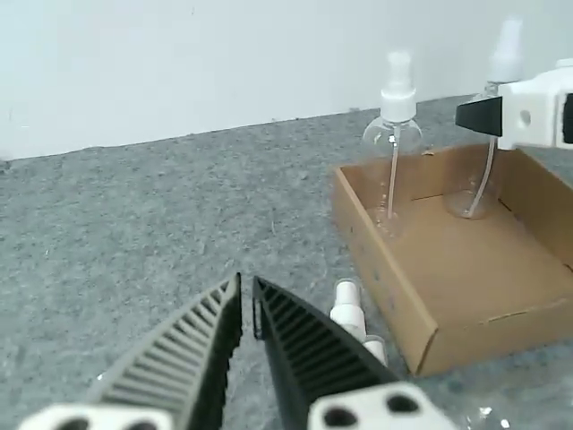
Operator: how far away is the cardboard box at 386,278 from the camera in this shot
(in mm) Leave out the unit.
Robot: 318
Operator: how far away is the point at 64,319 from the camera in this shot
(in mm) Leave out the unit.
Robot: 366
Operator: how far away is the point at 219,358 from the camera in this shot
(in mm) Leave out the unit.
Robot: 101
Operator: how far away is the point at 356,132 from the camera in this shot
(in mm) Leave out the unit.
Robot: 563
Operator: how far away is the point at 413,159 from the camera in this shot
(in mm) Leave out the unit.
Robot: 364
